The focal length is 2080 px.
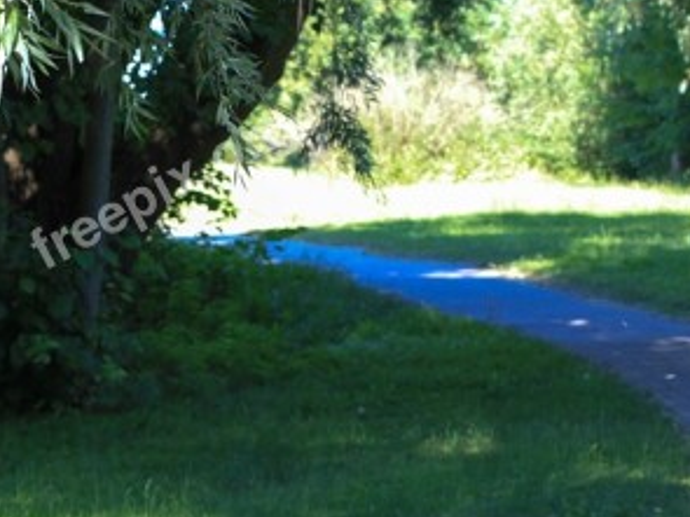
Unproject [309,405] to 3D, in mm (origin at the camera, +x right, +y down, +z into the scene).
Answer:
(-264, 1105, 15645)

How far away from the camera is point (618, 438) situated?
1300 cm

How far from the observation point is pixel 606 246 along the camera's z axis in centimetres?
2913

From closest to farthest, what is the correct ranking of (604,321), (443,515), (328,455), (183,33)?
1. (183,33)
2. (443,515)
3. (328,455)
4. (604,321)

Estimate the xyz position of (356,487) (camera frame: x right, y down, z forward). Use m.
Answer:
(0.06, 1.28, 11.65)

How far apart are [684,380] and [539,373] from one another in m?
1.16

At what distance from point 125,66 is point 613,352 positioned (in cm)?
1352

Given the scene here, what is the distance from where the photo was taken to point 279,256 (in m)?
28.9

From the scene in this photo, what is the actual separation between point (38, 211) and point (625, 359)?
5.26 meters

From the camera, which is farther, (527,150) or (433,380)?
(527,150)

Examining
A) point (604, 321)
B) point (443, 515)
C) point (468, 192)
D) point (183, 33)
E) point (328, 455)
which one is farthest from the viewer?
point (468, 192)

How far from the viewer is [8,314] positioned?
15.0 meters

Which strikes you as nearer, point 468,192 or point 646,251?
point 646,251

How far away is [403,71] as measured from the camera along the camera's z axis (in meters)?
48.7

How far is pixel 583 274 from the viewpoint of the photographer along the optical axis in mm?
26157

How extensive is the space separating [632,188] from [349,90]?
1251 inches

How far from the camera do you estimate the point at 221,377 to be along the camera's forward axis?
17374mm

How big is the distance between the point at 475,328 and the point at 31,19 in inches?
653

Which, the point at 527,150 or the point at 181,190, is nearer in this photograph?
the point at 181,190

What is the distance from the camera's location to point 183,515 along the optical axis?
11138 mm

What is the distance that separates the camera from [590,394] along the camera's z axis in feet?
50.6

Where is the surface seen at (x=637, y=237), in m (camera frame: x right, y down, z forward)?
(4.26, -0.31, 30.78)

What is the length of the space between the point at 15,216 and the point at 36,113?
945 millimetres
